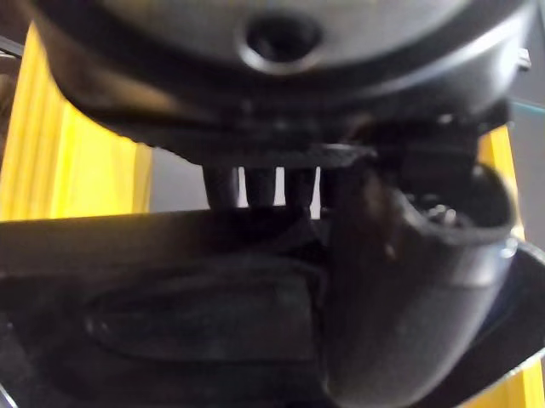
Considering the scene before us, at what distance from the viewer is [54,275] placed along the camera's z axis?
0.10 metres

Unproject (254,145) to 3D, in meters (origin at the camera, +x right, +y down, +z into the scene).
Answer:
(-0.006, -0.015, 0.050)

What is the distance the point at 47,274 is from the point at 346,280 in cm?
11.1

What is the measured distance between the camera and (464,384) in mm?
101

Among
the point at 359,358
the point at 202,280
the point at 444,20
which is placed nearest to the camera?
the point at 444,20

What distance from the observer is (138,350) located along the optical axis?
0.12 m

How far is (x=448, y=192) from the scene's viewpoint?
48 mm

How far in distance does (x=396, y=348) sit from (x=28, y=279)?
0.13 metres

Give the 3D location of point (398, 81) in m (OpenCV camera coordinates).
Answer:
(0.020, -0.025, 0.045)

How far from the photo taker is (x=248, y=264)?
74 mm

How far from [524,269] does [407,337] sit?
4.6 cm

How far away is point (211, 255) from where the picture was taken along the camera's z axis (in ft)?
0.25

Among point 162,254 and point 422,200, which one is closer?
point 422,200

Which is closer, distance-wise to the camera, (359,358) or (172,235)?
(359,358)

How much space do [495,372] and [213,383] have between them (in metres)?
0.11

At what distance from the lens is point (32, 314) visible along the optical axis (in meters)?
0.11

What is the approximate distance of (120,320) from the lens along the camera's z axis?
0.11 m

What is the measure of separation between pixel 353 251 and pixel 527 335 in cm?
7.2

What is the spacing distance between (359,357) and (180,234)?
65 millimetres

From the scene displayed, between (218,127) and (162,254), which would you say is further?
(162,254)

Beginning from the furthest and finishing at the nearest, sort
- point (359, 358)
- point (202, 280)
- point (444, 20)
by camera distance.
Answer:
1. point (202, 280)
2. point (359, 358)
3. point (444, 20)

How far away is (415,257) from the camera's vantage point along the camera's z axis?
46 millimetres

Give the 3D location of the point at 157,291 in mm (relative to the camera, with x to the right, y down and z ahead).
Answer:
(-47, 26, 95)
